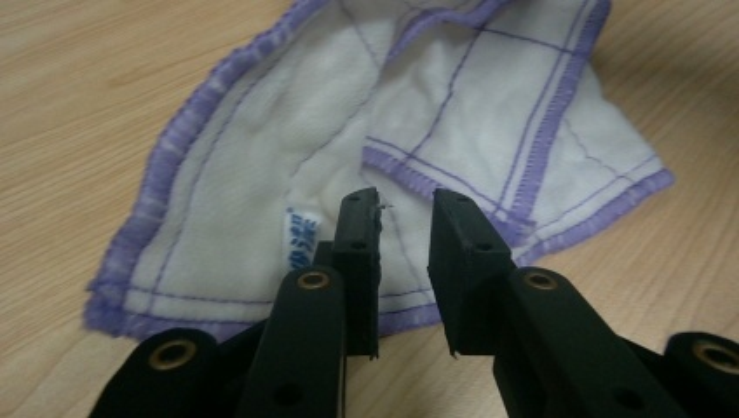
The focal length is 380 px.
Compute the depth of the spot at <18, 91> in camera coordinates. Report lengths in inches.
6.4 inches
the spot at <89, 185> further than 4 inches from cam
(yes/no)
yes
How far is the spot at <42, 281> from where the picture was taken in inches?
4.9 inches
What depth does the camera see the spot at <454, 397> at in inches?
4.4 inches
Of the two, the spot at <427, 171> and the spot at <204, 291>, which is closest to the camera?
the spot at <204, 291>
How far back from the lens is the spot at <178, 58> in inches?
7.0 inches
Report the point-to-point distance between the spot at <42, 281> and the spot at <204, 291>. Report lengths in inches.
2.5 inches
